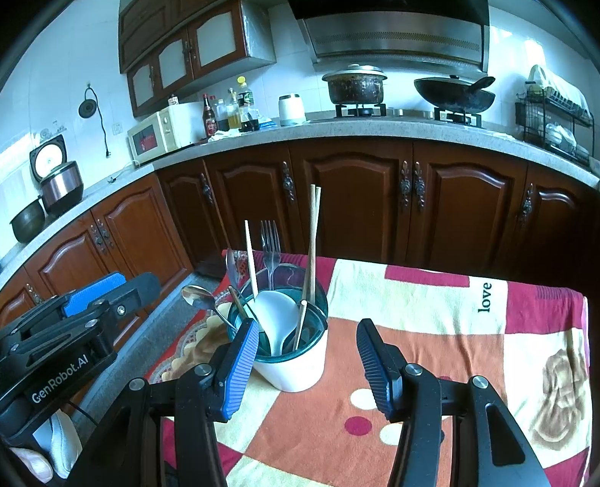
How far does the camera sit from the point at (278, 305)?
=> 10 inches
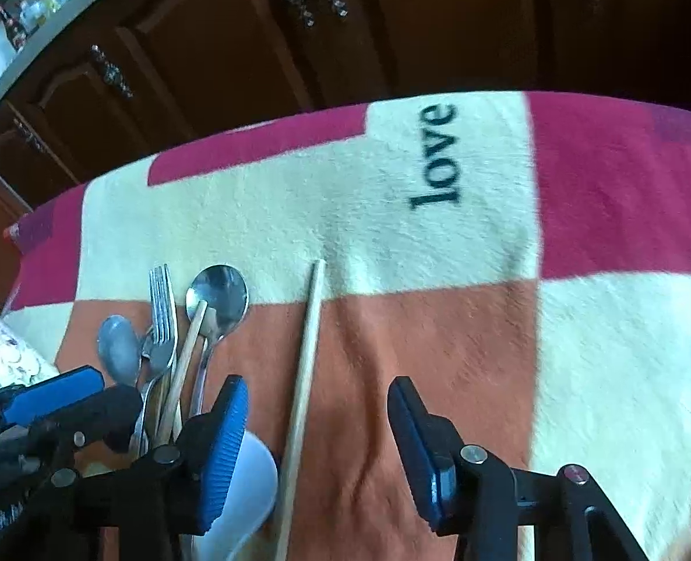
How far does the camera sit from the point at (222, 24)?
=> 18 inches
